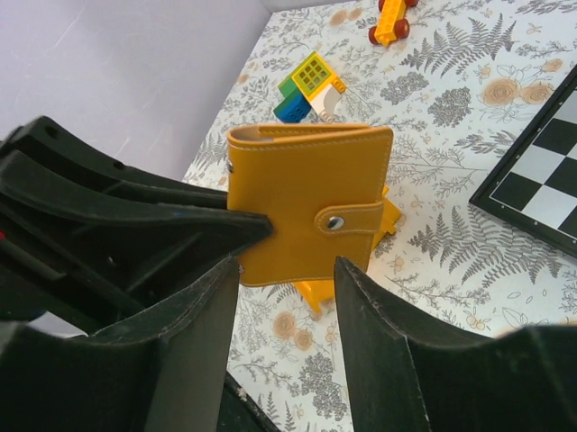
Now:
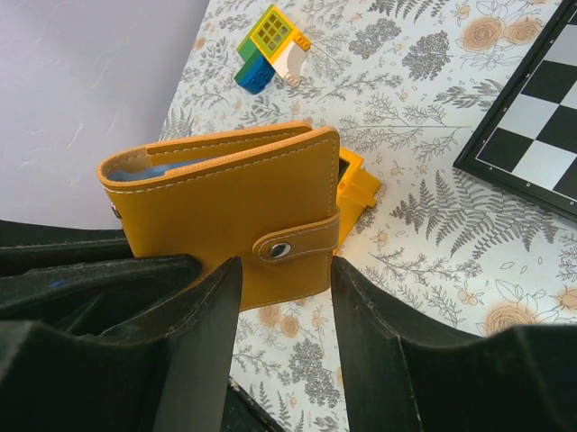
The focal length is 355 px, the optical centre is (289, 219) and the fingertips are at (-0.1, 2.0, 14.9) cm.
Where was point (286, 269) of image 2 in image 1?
[335, 244]
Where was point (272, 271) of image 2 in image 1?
[324, 243]
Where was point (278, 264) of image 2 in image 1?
[330, 238]
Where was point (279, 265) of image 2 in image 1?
[330, 239]
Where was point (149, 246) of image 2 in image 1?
[242, 200]
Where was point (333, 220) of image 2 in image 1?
[378, 204]
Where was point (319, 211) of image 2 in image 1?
[369, 195]
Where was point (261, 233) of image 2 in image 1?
[325, 205]
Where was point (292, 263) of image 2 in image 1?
[341, 239]
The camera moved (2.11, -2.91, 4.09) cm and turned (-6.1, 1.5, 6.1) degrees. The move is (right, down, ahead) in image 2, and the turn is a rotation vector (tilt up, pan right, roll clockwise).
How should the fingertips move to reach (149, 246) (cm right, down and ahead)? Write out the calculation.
Same point in image 1: (242, 200)
Lens distortion: small
With the camera's turn undone = (242, 200) rotated by (6.1, -1.5, -6.1) degrees = (228, 167)
Shift in x = 228 − 149 = 79 px
Pixels from centre = 228 − 289 = -61 px
Depth = (focal length × move right − pixels from centre × move ahead) / shift = (355 × 2.11 − (-61) × 4.09) / 79 = (749.05 − (-249.49)) / 79 = 998.54 / 79 = 12.6 cm
Right of the camera = (x − centre x) × depth / focal length = (149 − 289) × 12.6 / 355 = -5.0 cm
Down from the camera = (y − centre y) × depth / focal length = (246 − 219) × 12.6 / 355 = 1.0 cm
From the fingertips = (right, down, depth) − fingertips = (-5.0, 1.0, 12.6) − (-0.1, 2.0, 14.9) = (-4.9, -1.0, -2.3) cm
Between the fingers? no
